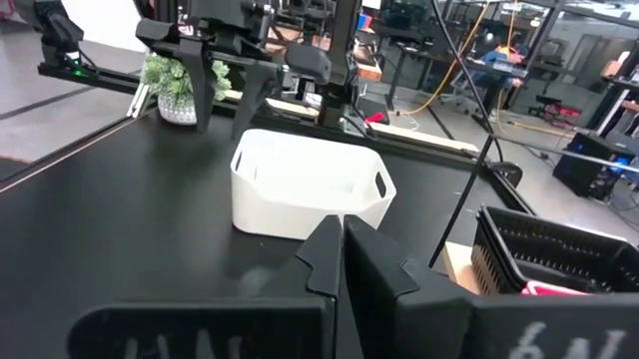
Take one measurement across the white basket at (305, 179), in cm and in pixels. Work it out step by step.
True size ≈ 19.1 cm
Opposite edges: (231, 177), (390, 203)
Size in the image = √((390 - 231)² + (203 - 177)²) = 161 px
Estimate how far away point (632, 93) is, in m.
3.158
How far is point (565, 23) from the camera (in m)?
3.757
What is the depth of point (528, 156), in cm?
374.5
